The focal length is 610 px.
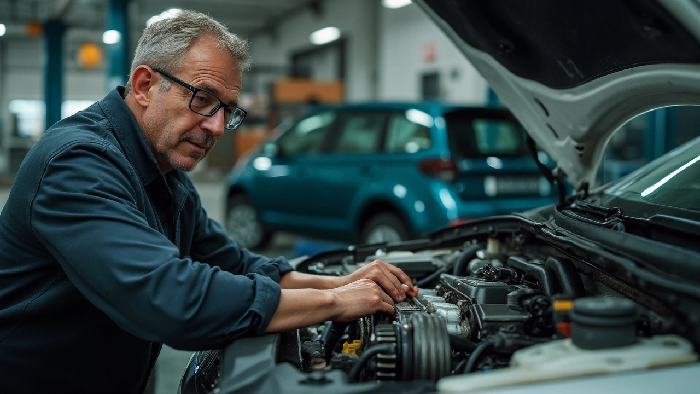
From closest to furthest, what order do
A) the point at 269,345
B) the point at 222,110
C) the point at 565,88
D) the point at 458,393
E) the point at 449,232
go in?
the point at 458,393 < the point at 269,345 < the point at 222,110 < the point at 565,88 < the point at 449,232

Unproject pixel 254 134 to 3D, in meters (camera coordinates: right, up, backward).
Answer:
(-2.71, 1.76, -17.23)

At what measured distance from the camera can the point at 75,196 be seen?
138 cm

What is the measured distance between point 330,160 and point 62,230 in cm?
427

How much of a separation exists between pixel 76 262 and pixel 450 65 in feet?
35.4

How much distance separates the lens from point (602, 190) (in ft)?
7.48

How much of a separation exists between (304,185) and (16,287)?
427cm

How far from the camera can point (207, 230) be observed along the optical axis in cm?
216

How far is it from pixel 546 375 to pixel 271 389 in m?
0.53

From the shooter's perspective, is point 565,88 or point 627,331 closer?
point 627,331

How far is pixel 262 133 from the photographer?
55.6 feet

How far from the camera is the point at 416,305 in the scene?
70.7 inches

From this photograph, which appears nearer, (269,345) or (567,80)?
(269,345)

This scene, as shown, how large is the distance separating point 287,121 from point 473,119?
8973 millimetres

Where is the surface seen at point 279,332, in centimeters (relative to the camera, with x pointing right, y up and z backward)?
(-17, -33, -147)

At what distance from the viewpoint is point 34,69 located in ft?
80.7

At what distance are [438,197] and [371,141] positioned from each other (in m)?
1.03

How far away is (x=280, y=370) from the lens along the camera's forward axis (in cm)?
128

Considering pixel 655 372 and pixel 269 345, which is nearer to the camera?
pixel 655 372

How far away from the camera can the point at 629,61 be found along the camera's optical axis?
168cm

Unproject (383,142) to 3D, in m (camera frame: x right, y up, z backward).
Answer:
(0.29, 0.47, -5.19)

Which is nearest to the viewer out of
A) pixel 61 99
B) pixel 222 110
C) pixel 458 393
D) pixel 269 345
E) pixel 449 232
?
pixel 458 393

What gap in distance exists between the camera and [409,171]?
486cm
